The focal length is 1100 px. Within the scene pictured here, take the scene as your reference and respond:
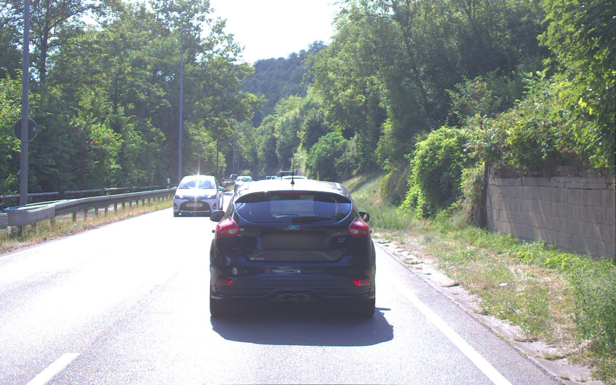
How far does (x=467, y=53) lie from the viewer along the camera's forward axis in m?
49.3

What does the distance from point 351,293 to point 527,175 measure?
12.8 metres

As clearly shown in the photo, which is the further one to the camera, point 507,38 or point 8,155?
point 507,38

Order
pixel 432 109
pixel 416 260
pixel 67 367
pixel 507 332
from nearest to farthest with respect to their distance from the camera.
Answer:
pixel 67 367
pixel 507 332
pixel 416 260
pixel 432 109

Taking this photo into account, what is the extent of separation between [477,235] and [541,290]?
36.4ft

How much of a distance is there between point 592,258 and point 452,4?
3394 cm

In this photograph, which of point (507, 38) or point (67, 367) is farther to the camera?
point (507, 38)

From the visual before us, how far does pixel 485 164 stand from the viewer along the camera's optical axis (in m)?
25.7

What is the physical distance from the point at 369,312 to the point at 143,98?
6532cm

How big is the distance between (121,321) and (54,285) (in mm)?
3858

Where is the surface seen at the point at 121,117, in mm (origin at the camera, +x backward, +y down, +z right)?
(-64350, -4113, -10829)

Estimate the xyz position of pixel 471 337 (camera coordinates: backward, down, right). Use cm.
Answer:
(-1052, 141, 158)

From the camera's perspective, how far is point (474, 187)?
29122 millimetres

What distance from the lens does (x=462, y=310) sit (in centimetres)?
1253

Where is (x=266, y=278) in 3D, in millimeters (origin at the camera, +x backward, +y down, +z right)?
(-10946, 895, -396)

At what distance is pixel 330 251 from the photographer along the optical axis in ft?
36.3

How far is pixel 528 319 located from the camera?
11.4m

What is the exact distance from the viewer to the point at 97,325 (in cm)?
1113

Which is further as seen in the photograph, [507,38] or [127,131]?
[127,131]

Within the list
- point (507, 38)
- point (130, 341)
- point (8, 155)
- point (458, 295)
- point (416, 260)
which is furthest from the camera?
point (507, 38)

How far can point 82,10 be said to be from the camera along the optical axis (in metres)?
51.9

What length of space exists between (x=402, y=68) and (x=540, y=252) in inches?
1532

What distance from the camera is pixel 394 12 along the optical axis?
50.2 metres
